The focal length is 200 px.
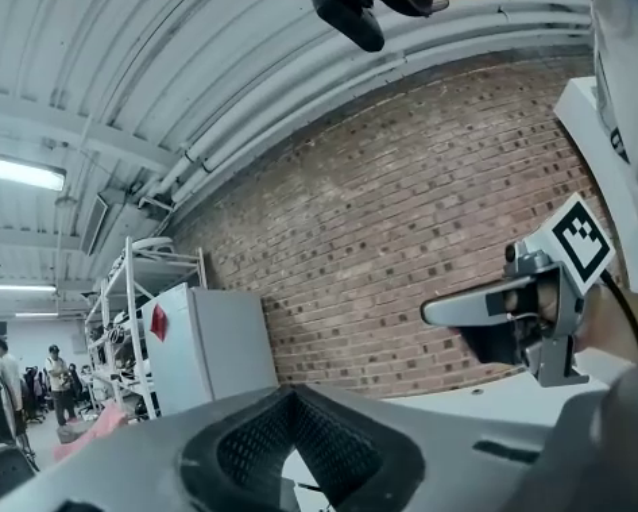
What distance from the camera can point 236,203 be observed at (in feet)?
5.061

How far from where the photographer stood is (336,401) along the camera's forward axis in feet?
0.262

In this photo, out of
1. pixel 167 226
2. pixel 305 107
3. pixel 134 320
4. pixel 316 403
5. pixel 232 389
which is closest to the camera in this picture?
pixel 316 403

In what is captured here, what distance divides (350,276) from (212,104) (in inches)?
64.19

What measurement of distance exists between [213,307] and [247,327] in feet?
0.819

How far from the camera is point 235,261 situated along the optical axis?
4.782ft

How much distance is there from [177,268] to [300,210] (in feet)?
3.502

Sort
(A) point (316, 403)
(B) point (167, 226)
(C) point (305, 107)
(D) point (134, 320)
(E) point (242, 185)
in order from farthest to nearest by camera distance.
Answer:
(B) point (167, 226)
(E) point (242, 185)
(C) point (305, 107)
(D) point (134, 320)
(A) point (316, 403)

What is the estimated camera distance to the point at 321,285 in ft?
3.811

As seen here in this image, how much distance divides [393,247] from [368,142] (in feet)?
2.168

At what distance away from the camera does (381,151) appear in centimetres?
114.9

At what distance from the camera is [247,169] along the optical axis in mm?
1558

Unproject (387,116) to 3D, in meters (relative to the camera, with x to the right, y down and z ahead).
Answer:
(0.440, -0.866, 1.165)

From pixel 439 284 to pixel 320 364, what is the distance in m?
0.771

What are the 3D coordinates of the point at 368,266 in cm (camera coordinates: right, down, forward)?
(26.5, 5.4, 107.8)

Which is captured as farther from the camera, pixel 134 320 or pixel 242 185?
pixel 242 185

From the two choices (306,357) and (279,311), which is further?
(279,311)

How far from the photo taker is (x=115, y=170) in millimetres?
1316

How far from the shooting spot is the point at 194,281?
5.343 ft

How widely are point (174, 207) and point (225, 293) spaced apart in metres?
1.259

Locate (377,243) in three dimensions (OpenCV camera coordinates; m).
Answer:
(0.306, -0.067, 1.081)

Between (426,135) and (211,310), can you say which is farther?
(426,135)

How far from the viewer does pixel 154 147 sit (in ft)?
4.344
